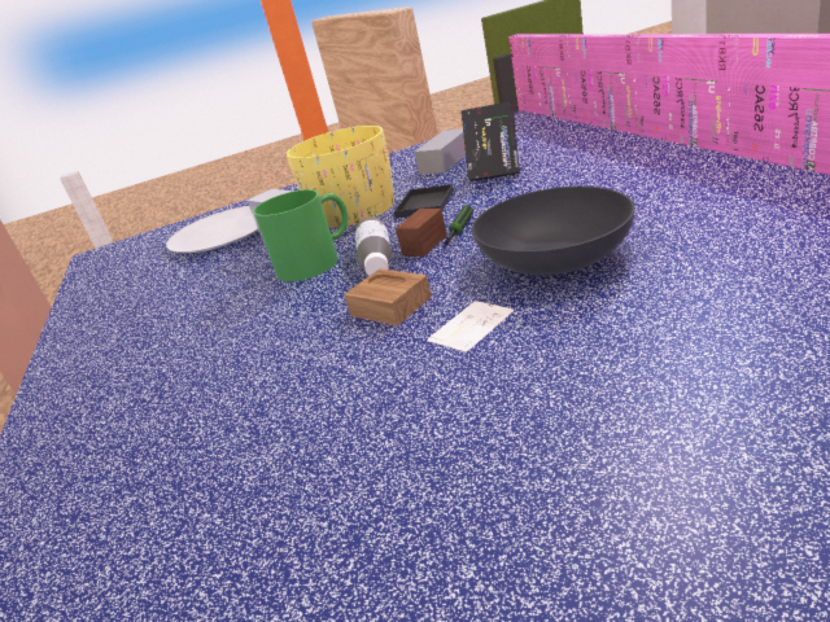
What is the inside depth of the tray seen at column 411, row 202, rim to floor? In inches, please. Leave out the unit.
0.4
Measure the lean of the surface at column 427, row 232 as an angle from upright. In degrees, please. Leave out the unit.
0
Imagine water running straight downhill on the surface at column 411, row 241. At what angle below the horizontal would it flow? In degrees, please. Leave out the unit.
90
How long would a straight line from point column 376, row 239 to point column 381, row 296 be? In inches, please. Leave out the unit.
5.4
